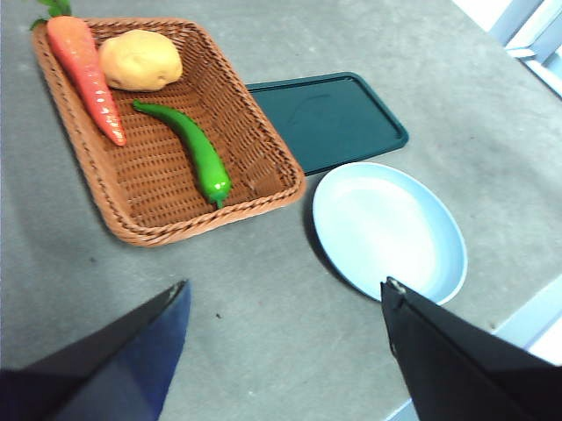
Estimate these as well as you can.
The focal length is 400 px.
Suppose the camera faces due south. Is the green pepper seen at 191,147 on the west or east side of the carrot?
west

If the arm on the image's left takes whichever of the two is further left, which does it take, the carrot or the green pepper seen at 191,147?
the carrot

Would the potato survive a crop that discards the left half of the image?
no

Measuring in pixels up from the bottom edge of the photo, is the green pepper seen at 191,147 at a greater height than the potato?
no

